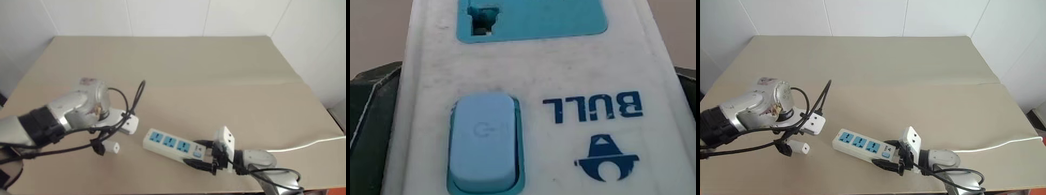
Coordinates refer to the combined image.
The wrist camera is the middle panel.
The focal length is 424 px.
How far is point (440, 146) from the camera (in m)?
0.07
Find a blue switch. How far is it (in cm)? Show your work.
Position in the image: (484, 144)
Edge pixels: (448, 146), (523, 146)
Apparent size = 523 − 448 = 75 px
True size ≈ 1.2 cm
Distance = focal length × true size ÷ apparent size = 424 × 1.2 ÷ 75 = 6.8 cm
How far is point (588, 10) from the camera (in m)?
0.09
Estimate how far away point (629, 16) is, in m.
0.09
